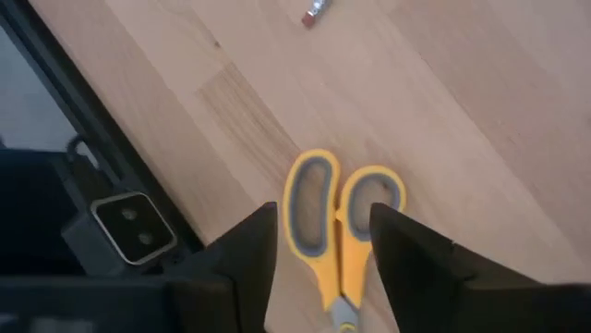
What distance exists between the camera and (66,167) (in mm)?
178

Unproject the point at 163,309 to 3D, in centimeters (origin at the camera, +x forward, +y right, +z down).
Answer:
(3.4, -1.5, 1.6)

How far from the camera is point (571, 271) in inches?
6.70

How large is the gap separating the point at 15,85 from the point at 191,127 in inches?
5.53

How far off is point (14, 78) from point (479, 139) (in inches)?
12.69

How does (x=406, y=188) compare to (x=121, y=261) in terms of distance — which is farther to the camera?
(x=406, y=188)

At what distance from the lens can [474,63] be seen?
0.17 m

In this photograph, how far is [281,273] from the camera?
0.20m

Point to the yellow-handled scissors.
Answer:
(341, 208)

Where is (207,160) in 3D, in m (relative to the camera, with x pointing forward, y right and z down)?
(0.204, -0.060, -0.004)

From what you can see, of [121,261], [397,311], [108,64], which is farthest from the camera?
[108,64]

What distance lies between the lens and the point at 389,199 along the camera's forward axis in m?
0.18

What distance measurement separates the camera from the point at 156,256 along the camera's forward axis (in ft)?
0.58

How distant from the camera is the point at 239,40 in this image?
0.639 feet

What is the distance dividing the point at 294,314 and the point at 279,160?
103 millimetres

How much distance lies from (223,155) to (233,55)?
66 mm

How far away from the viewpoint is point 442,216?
0.591ft

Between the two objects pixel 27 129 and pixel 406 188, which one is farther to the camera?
pixel 27 129
